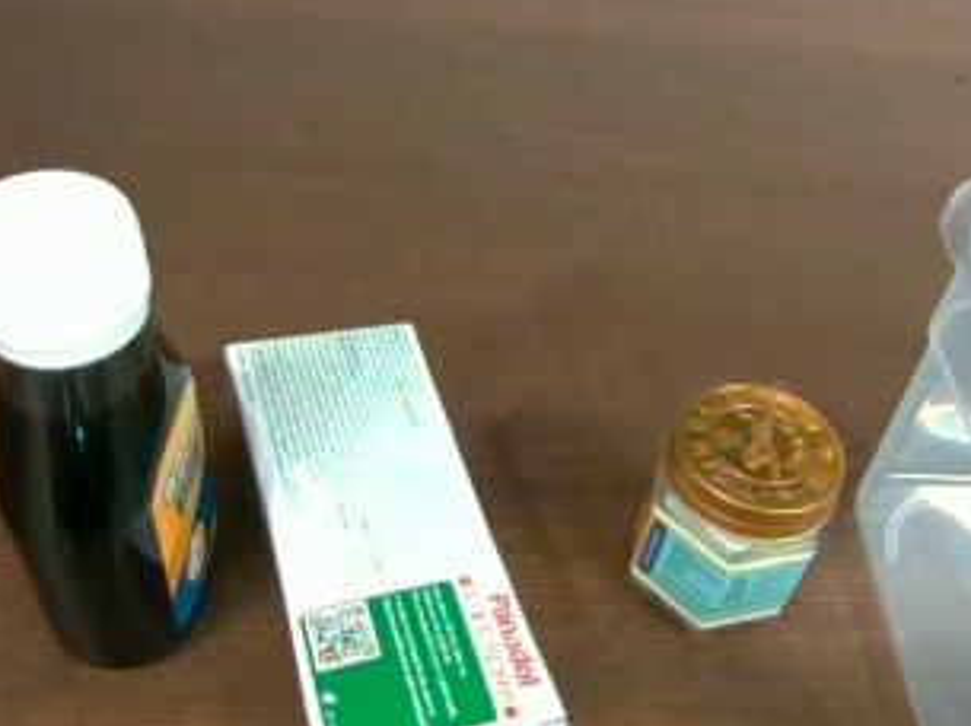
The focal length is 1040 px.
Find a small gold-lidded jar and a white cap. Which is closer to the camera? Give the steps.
Small gold-lidded jar: at (746, 482), depth ≈ 22.8 cm
White cap: at (46, 234), depth ≈ 17.3 cm
Comparison: 17.3 < 22.8
Answer: white cap
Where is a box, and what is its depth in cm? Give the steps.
Position in the image: (437, 718)
Opposite edges: (281, 584), (490, 539)
Size in pixels = √((490 - 281)² + (584 - 539)²) = 214 px
Actual size ≈ 4.7 cm
Distance from the camera = focal length · actual size / size in pixels = 1040 · 4.7 / 214 = 22.8 cm
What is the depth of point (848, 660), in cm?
25.6
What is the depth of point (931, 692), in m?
0.242
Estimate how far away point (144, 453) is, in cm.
20.0
